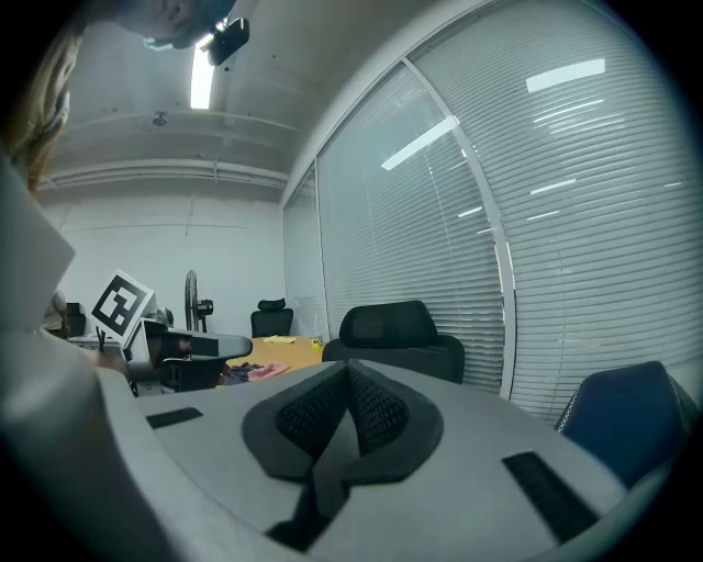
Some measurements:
At what distance from the camera does the spot at (222, 170) appear?

158.4 cm.

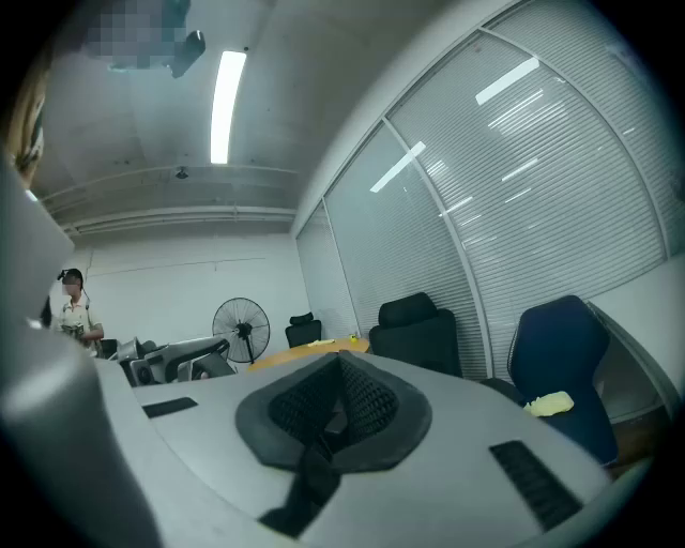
At what distance from the camera does the spot at (428, 305) appear?

88.3 cm.

